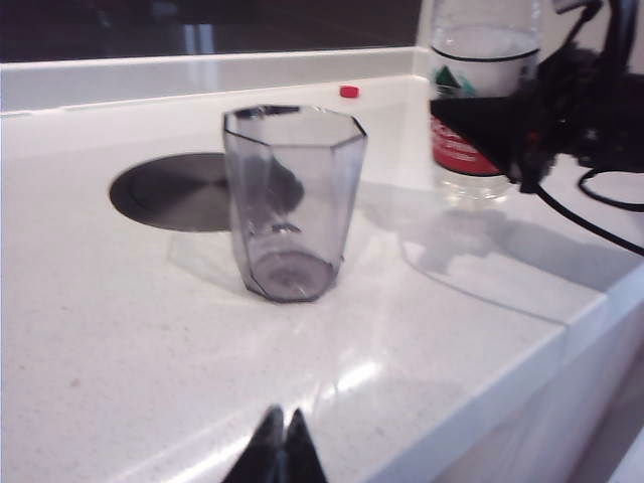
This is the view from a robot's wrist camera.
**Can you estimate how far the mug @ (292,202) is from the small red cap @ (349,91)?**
57.4 cm.

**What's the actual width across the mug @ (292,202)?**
7.1 cm.

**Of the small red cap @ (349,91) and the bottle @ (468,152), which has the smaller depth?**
The bottle.

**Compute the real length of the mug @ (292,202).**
12.3 cm.

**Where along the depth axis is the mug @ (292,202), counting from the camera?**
24.9 cm.

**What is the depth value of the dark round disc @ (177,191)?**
40.2 cm.

